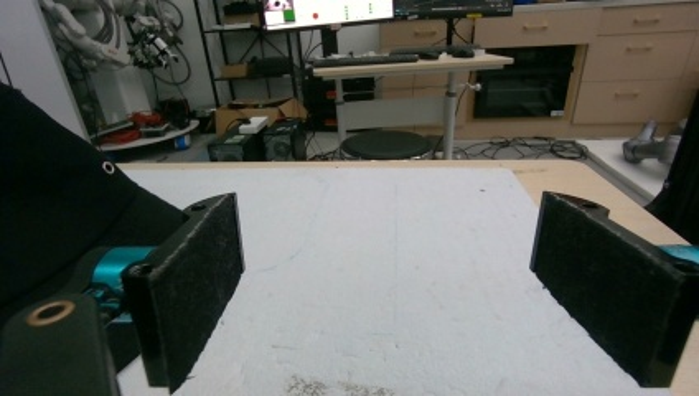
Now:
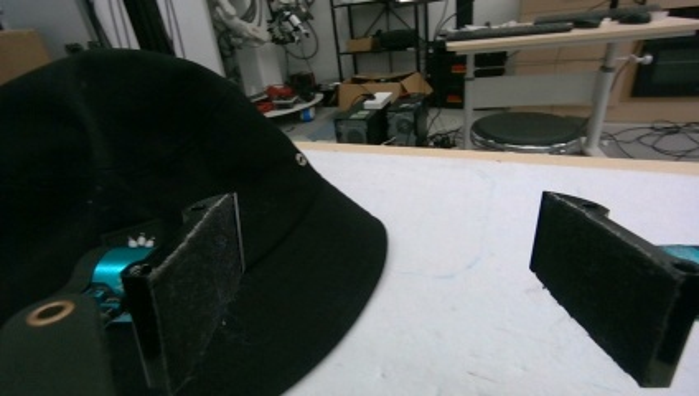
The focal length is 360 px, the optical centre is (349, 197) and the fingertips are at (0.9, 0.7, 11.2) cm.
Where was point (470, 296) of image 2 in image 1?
[288, 282]
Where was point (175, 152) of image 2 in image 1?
out of view
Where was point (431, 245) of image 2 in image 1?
[260, 243]
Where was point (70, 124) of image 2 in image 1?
out of view
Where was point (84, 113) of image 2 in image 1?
out of view
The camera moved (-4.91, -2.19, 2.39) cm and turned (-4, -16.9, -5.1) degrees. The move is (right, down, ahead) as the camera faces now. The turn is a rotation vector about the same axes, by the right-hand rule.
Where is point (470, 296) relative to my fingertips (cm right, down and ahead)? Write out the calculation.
In image 1: (288, 282)
Lens distortion: small
Corrected for the turn = (288, 282) rotated by (4, 16.9, 5.1) degrees = (389, 254)
Shift in x = 389 - 470 = -81 px
Pixels from centre = 389 - 349 = 40 px
Depth = (focal length * move right - pixels from centre * move ahead) / shift = (360 * (-4.91) - 40 * 2.39) / (-81) = (-1767.6 - 95.6) / (-81) = -1863.2 / (-81) = 23.0 cm
Right of the camera = (x - centre x) * depth / focal length = (470 - 349) * 23.0 / 360 = 7.7 cm
Down from the camera = (y - centre y) * depth / focal length = (296 - 197) * 23.0 / 360 = 6.3 cm
Offset = (right, down, depth) - fingertips = (7.7, 6.3, 23.0) - (0.9, 0.7, 11.2) = (6.8, 5.6, 11.8) cm
Would the fingertips close on that exact spot? no
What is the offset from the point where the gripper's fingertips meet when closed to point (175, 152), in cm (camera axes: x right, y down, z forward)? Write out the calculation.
In image 1: out of view, so can't triangulate
Estimated depth: about 21.7 cm
Right of the camera = (x - centre x) * depth / focal length = (175 - 349) * 21.7 / 360 = -10.5 cm
Down from the camera = (y - centre y) * depth / focal length = (152 - 197) * 21.7 / 360 = -2.7 cm
Offset = (right, down, depth) - fingertips = (-10.5, -2.7, 21.7) - (0.9, 0.7, 11.2) = (-11.4, -3.4, 10.5) cm
Would the fingertips close on that exact spot? no
